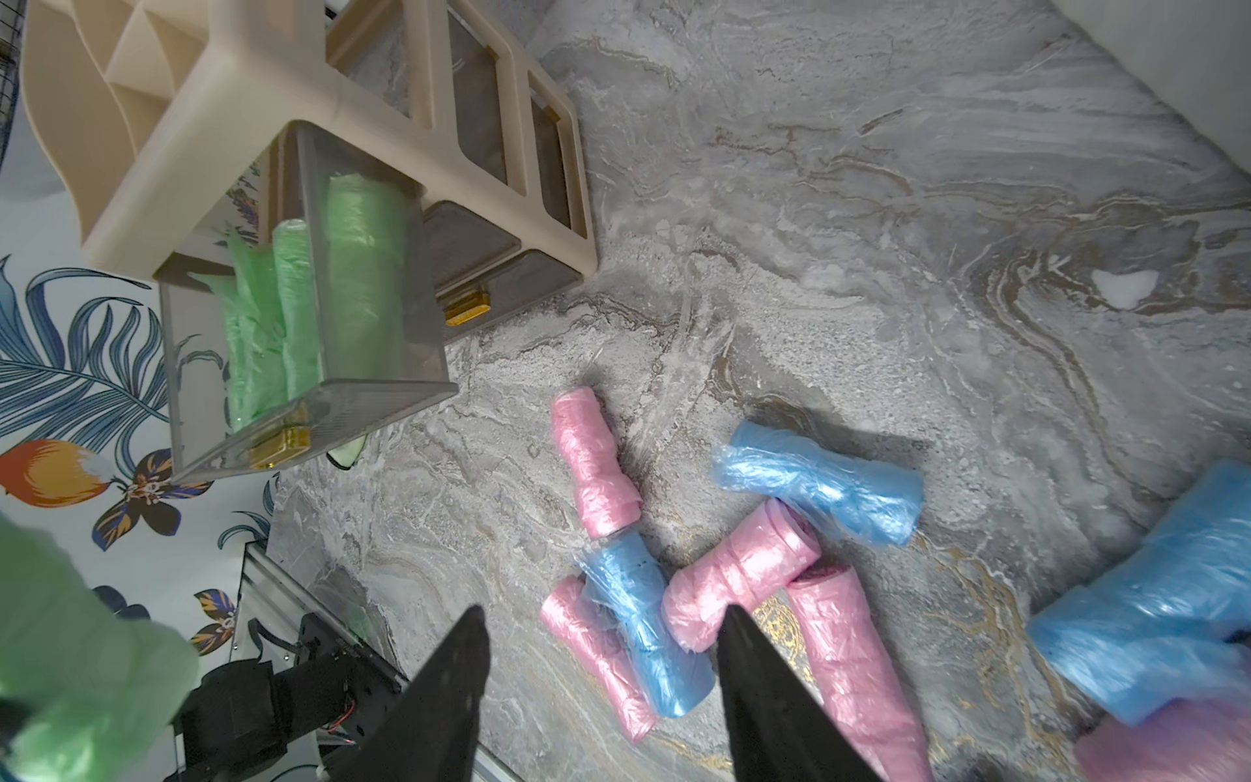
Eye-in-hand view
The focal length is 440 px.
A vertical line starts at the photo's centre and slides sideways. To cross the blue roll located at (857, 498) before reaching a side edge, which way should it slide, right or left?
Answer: right
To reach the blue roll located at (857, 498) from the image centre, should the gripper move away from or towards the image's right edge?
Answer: towards
